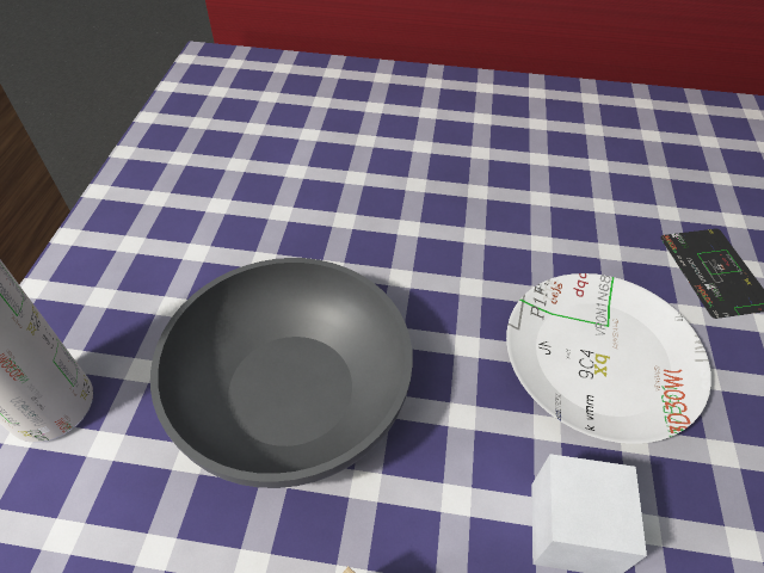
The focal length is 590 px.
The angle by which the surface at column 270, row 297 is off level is 47 degrees.
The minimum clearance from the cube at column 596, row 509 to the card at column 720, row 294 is 17.2 centimeters.
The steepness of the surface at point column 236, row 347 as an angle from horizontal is 27 degrees.
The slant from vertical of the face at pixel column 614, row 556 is 1 degree.
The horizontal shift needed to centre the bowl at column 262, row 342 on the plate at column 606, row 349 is 21.7 centimeters.
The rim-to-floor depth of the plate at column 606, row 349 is 0.8 centimeters.
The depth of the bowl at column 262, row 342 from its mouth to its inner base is 4.2 centimeters.
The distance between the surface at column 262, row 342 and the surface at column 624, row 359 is 25.4 centimeters.
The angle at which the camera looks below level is 51 degrees.
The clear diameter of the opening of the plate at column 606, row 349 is 13.4 centimeters.
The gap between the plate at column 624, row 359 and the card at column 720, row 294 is 3.2 centimeters.
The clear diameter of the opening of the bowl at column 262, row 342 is 14.9 centimeters.
